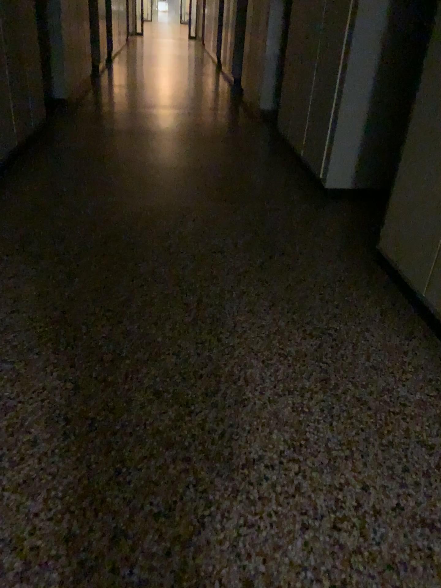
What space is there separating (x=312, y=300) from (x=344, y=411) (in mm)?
821

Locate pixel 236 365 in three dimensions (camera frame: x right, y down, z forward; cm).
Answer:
(7, 34, 213)

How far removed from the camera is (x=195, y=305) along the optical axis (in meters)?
2.51

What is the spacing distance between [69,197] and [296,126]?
7.73 feet

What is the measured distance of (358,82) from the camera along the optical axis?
360 centimetres

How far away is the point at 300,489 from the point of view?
1585 millimetres

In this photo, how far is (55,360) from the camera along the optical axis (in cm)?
207

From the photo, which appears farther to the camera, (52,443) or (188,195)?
(188,195)

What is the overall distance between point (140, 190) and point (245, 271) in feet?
4.98

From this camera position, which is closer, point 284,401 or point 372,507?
point 372,507

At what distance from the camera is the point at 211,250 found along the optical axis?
3076 millimetres

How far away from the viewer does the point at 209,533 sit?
143 cm

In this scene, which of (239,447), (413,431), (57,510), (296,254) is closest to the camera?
(57,510)

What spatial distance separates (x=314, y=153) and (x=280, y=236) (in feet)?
4.12

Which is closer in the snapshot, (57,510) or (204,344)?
(57,510)

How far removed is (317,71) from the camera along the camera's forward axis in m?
4.12

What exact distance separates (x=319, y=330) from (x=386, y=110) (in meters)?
2.20

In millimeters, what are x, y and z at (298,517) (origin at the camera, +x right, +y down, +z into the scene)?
(242, 703, 1500)

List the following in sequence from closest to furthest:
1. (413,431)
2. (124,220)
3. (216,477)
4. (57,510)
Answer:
(57,510)
(216,477)
(413,431)
(124,220)

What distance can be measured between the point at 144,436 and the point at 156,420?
9 centimetres

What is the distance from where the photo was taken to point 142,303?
8.20 ft

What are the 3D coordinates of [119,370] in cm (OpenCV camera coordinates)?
(-42, 34, 205)

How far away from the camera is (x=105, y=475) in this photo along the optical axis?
1583mm
